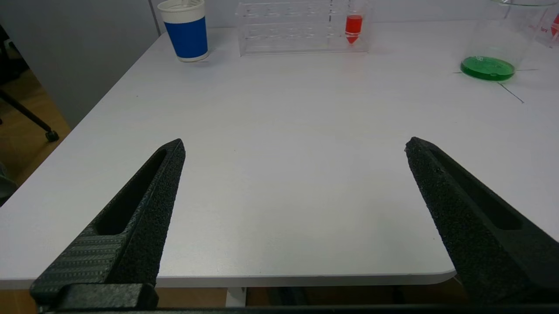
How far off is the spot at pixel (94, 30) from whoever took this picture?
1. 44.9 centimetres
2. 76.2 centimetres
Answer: 2
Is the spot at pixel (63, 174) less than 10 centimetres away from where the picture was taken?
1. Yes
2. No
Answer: 2
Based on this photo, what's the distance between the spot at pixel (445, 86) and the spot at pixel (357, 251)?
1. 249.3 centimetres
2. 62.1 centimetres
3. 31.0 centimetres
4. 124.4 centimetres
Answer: 3
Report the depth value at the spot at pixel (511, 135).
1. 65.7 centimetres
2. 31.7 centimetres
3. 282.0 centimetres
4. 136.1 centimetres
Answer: 2
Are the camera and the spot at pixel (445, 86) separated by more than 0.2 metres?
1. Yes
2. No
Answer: 1
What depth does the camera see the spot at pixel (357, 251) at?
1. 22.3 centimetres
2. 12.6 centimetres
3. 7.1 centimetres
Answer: 1
